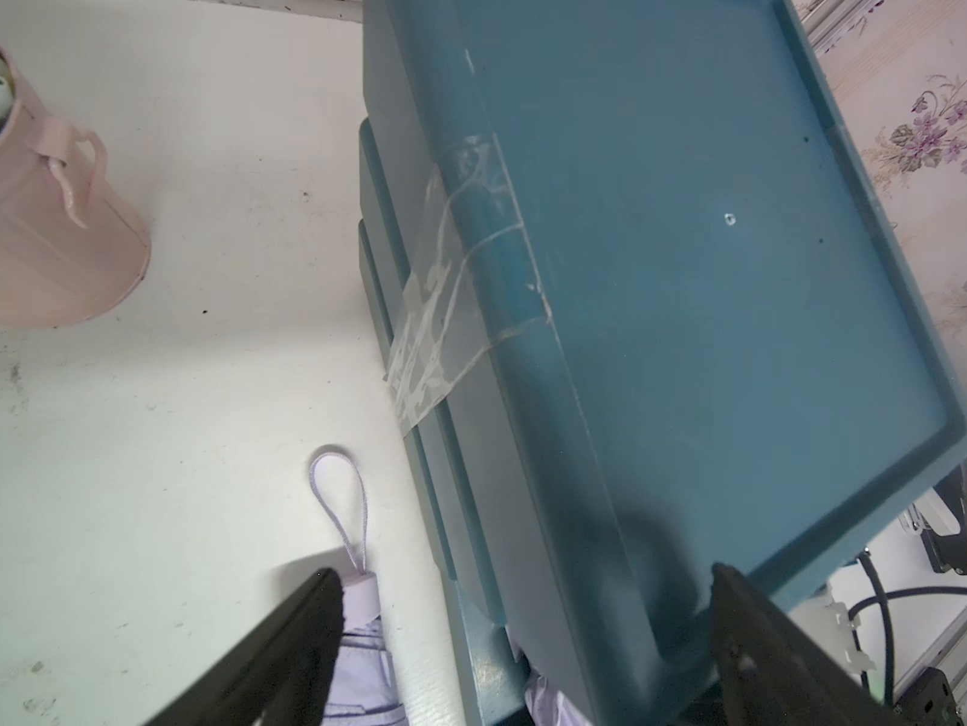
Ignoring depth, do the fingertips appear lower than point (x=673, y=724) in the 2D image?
no

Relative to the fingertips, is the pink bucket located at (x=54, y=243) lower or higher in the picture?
higher

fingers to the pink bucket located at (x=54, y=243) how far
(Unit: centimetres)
26.9 cm

